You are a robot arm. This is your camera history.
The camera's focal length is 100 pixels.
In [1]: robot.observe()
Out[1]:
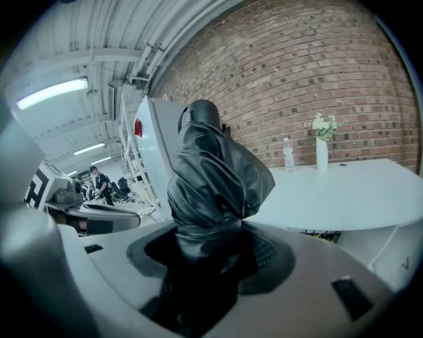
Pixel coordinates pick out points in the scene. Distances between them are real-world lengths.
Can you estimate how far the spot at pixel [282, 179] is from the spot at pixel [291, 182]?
7.2 centimeters
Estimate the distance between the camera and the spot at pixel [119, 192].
356.6 centimeters
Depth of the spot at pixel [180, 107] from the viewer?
73.5 centimeters
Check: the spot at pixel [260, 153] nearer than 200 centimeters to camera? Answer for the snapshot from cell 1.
yes
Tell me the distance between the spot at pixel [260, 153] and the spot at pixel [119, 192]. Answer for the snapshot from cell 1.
551.0 centimeters
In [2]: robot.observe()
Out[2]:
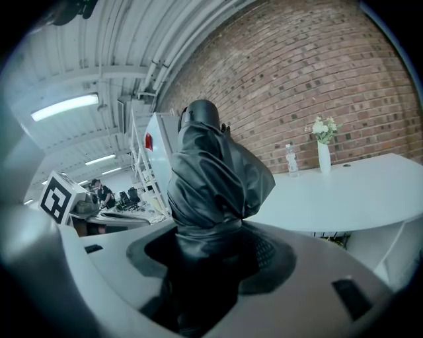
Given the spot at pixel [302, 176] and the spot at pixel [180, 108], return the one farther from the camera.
the spot at pixel [180, 108]
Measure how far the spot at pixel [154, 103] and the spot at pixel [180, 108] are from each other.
75.1 centimeters
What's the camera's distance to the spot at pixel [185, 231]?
7.2 centimeters
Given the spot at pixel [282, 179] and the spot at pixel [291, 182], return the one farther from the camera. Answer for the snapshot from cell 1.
the spot at pixel [282, 179]
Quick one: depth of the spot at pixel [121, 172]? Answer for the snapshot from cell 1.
386.5 centimeters
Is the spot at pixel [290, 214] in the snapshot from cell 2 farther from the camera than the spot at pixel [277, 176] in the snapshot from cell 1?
no
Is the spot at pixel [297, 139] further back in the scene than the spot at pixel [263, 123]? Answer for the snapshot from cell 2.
no
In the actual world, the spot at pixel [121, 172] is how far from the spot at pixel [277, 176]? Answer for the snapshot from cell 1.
580.0 centimeters
